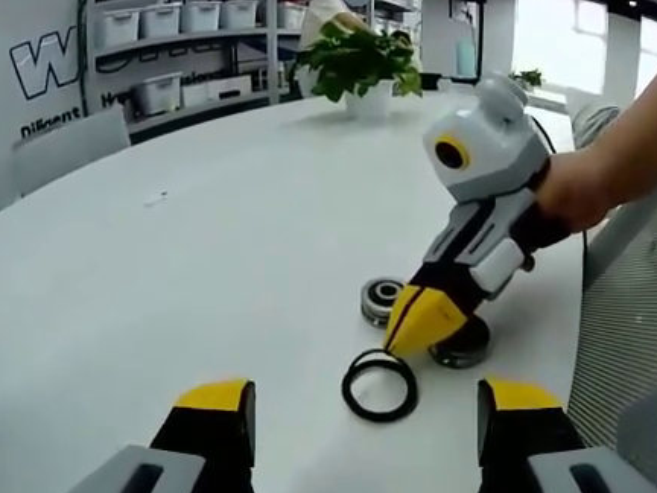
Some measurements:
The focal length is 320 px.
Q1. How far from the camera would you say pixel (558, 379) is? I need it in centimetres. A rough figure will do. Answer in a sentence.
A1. Along the camera's viewing axis, pixel (558, 379) is 17 centimetres out.

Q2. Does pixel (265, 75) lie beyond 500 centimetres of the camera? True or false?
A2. False

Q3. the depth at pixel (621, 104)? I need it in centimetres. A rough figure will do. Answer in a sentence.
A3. The depth of pixel (621, 104) is 309 centimetres.

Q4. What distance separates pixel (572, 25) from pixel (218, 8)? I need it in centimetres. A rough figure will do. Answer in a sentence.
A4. The vector from pixel (572, 25) to pixel (218, 8) has a length of 512 centimetres.

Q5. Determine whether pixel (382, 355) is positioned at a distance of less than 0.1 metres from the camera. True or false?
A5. False

